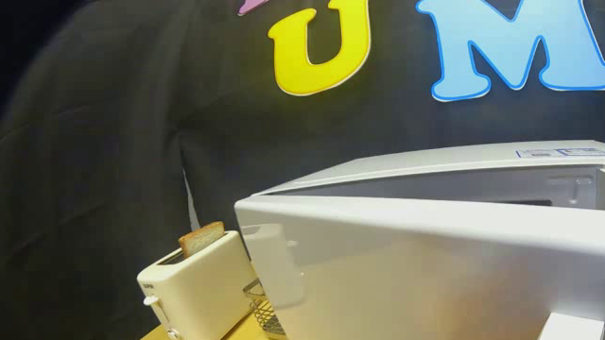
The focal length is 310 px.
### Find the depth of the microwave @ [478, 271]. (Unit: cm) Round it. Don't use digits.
nine centimetres

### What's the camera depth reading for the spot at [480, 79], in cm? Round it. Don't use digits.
forty-eight centimetres

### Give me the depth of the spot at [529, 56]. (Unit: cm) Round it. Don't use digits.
forty-one centimetres

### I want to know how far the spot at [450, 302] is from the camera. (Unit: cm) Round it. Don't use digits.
eleven centimetres

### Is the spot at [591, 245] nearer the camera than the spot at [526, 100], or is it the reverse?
the spot at [591, 245]

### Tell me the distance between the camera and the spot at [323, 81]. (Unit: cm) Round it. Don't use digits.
seventy centimetres

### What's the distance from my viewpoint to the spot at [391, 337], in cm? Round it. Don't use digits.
fourteen centimetres

